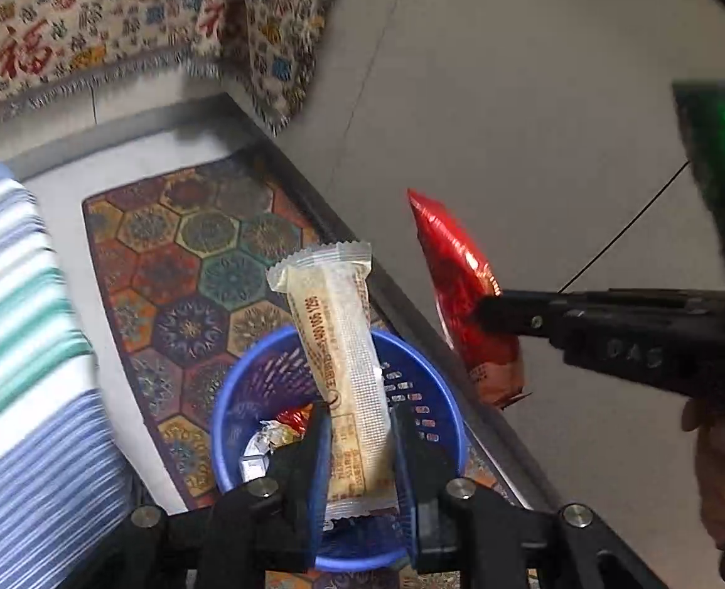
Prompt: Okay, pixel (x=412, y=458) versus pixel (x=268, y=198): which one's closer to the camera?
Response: pixel (x=412, y=458)

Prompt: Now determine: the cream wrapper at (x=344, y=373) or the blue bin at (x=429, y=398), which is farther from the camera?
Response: blue bin

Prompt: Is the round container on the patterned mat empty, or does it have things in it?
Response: It has things in it

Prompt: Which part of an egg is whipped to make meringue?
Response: The egg white

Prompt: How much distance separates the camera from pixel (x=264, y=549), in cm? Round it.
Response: 6

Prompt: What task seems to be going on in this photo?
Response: Grippers seem to be moving packets into or out of a round basket.

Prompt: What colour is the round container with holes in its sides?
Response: The round container is blue.

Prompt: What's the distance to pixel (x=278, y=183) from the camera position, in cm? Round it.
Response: 87

